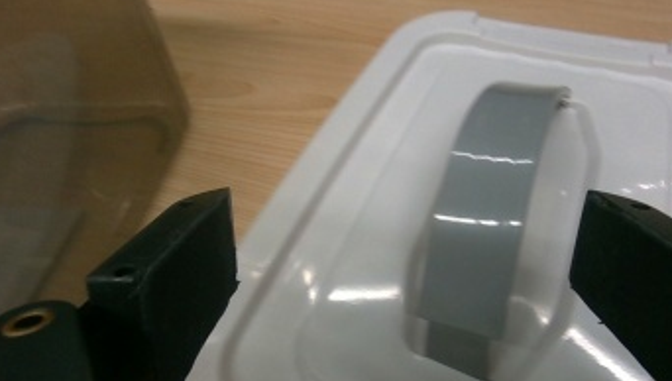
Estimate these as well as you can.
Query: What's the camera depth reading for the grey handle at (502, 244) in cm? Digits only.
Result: 11.1
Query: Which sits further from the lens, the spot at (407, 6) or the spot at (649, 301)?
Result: spot at (407, 6)
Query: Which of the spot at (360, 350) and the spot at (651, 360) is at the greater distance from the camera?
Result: spot at (360, 350)
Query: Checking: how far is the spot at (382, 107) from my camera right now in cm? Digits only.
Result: 20.7
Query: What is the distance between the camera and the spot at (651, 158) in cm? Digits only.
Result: 16.6
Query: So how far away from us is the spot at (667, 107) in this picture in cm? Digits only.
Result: 18.1
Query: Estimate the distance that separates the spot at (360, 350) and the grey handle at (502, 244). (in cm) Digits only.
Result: 5.8
